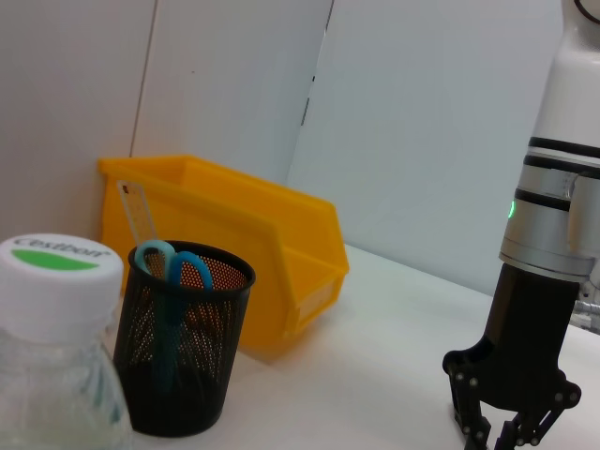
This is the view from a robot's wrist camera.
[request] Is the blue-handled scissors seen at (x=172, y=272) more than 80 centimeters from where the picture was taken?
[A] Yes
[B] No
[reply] B
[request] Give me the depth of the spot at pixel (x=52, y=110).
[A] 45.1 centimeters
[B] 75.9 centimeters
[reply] A
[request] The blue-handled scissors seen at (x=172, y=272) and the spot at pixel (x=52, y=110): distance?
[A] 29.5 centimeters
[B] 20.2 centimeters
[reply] B
